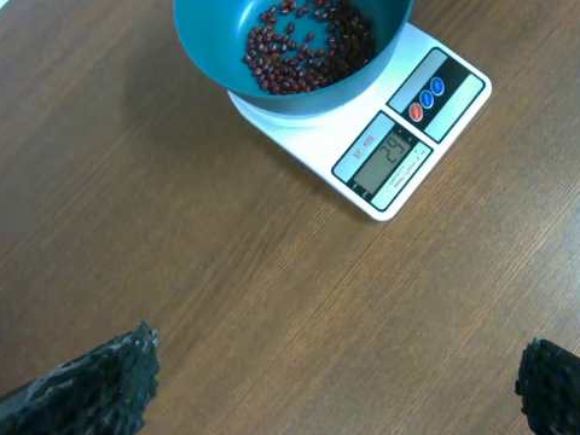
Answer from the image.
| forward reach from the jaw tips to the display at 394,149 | 24.3 cm |
